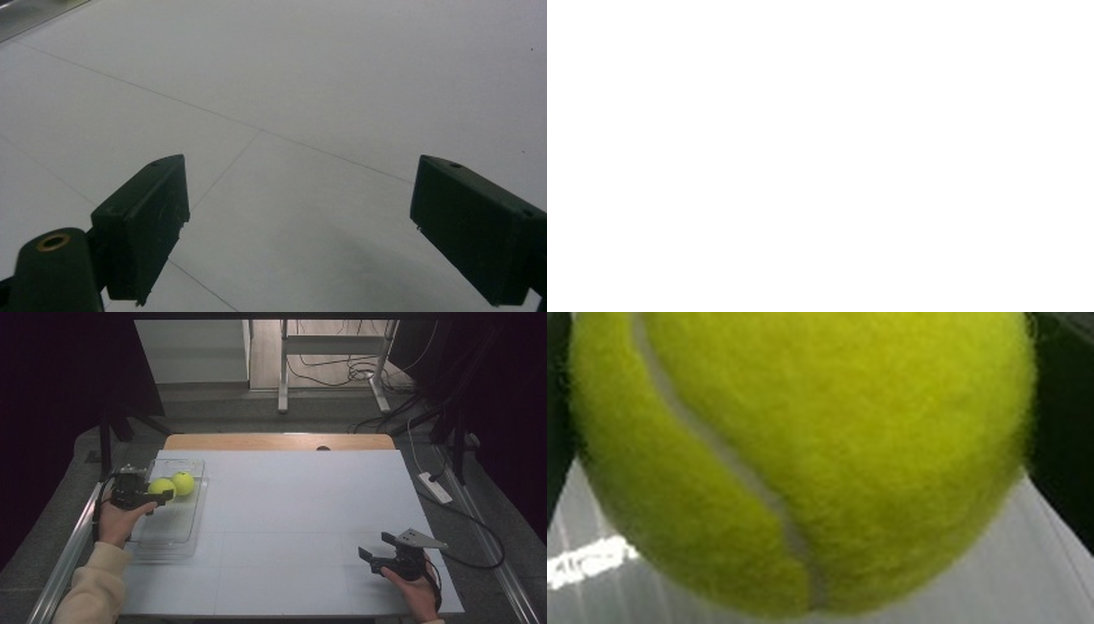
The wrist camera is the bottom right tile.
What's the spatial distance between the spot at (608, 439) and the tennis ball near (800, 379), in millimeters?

My estimate is 29 mm.

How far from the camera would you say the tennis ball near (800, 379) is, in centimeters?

8.3 cm, roughly.

